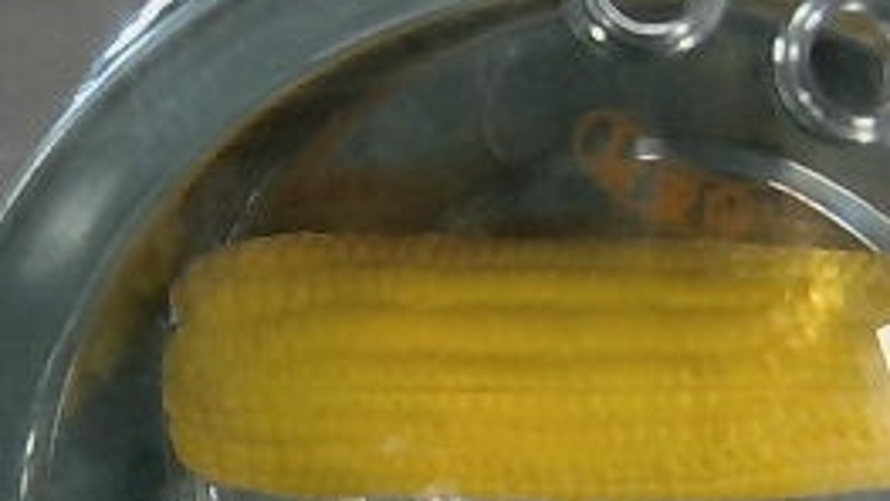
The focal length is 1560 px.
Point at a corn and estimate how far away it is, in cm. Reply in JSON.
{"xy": [512, 370], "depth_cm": 25.2}
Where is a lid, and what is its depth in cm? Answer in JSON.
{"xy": [580, 99], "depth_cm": 24.5}
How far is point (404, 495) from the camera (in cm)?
26.3
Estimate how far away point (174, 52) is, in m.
0.235
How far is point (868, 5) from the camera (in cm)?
21.3
